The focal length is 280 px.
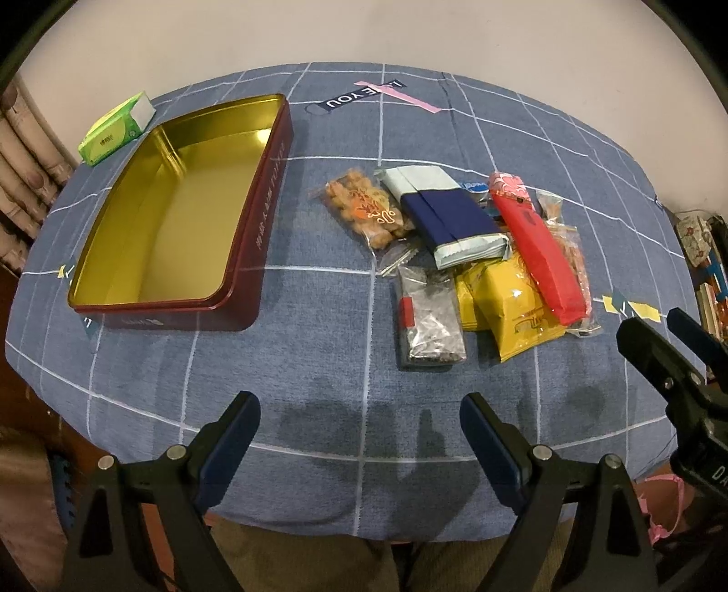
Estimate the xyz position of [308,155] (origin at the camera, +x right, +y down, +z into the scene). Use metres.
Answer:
(-0.051, -0.158, 0.243)

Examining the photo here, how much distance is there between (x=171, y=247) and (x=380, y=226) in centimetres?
18.5

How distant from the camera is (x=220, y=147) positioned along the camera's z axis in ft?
0.822

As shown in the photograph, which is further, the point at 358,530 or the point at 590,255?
the point at 590,255

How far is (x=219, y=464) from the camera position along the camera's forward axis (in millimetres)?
69

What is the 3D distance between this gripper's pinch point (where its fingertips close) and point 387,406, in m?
0.047

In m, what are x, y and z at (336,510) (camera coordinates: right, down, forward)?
(-0.014, 0.122, 0.143)

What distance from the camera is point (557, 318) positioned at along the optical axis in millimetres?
140

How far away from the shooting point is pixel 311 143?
25.1cm

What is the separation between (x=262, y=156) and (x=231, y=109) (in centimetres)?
13.7

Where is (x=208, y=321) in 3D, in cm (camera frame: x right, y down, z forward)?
(-9.7, 0.4, 16.2)

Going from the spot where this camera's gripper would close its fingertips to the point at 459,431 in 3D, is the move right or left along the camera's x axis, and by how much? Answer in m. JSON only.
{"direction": "right", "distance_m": 0.065}

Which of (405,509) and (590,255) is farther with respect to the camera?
(590,255)

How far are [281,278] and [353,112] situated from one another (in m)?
0.233

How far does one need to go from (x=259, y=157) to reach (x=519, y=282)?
10.32 inches

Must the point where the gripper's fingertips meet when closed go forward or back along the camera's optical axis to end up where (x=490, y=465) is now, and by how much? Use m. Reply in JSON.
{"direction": "back", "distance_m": 0.053}

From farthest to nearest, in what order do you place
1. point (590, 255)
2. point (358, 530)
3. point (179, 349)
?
1. point (590, 255)
2. point (179, 349)
3. point (358, 530)

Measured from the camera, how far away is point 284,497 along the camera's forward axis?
14.5 cm

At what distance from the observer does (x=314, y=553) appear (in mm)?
127

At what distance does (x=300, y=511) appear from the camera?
142 millimetres

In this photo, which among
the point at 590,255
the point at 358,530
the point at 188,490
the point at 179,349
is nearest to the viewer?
the point at 188,490

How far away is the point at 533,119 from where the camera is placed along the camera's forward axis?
0.969ft

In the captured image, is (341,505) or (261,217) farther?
(261,217)

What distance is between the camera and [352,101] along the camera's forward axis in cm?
28.2

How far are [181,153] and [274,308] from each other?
26.2 centimetres

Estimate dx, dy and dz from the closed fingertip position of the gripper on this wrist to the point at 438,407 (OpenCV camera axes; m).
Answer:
(0.051, 0.025, 0.037)

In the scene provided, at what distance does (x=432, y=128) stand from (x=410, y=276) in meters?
0.220
